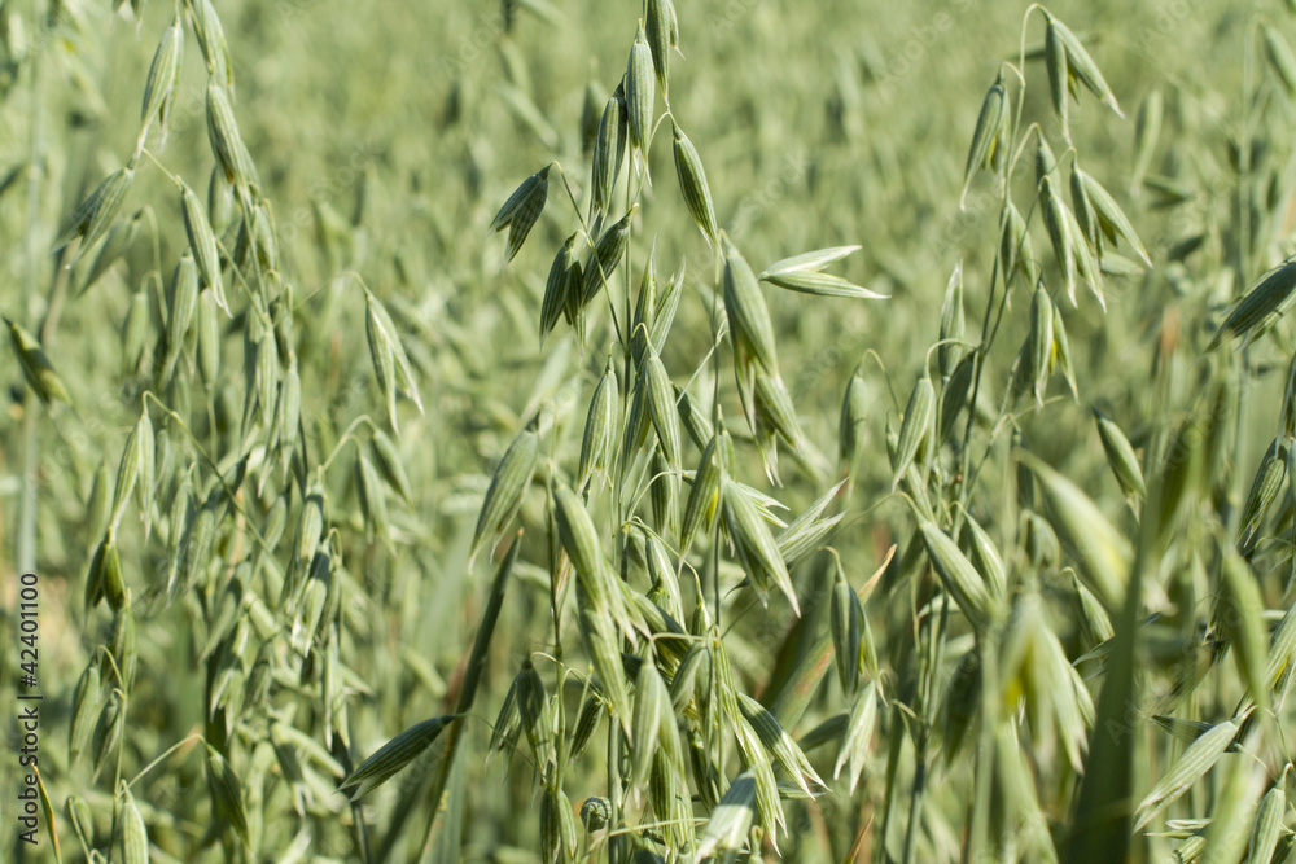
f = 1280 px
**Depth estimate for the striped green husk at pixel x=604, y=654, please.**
about 19.0 cm

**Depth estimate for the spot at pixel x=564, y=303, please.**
about 21.9 cm

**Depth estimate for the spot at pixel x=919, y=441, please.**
about 23.4 cm

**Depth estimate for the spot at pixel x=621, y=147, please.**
about 21.0 cm

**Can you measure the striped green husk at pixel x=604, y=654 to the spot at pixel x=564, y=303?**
about 6.3 cm

